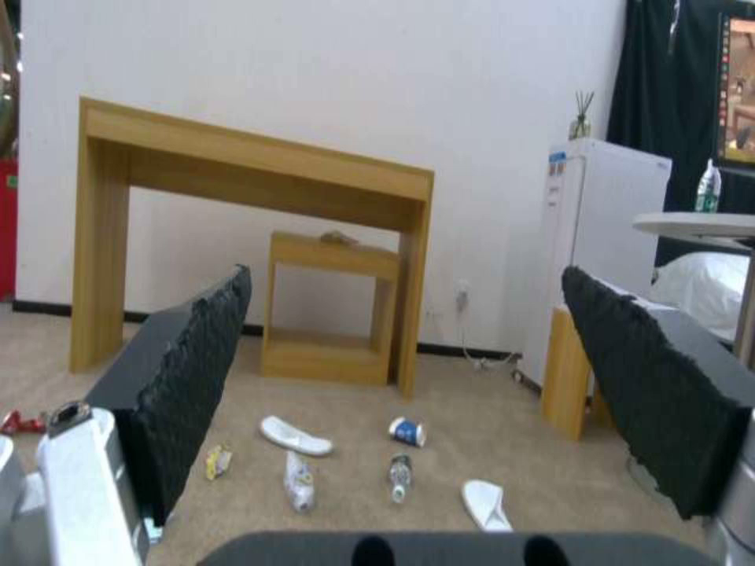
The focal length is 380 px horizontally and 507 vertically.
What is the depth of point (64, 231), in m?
1.879
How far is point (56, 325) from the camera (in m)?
1.778
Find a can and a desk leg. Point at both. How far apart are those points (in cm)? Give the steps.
Can: at (405, 431), depth ~ 133.3 cm
Desk leg: at (413, 246), depth ~ 174.4 cm
Gap in the image plane ~ 52.0 cm
Depth gap = 174.4 - 133.3 = 41.1 cm
Total distance = sqrt(gap in the image plane**2 + depth gap**2) = sqrt(52.0**2 + 41.1**2) = 66.3 cm
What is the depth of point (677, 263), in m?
2.415
